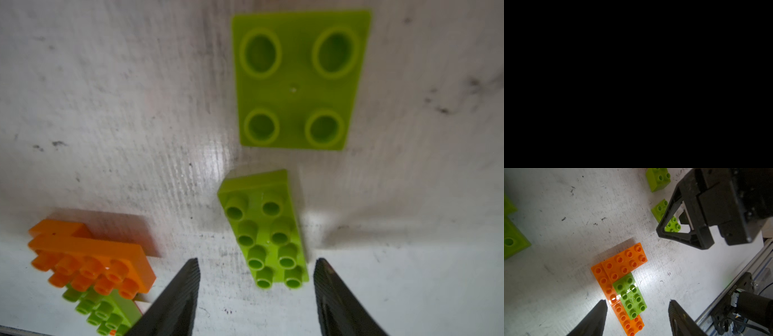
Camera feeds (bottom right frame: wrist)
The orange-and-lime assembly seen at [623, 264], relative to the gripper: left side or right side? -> left
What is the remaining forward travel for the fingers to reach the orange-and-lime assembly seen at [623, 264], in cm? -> 5.1 cm
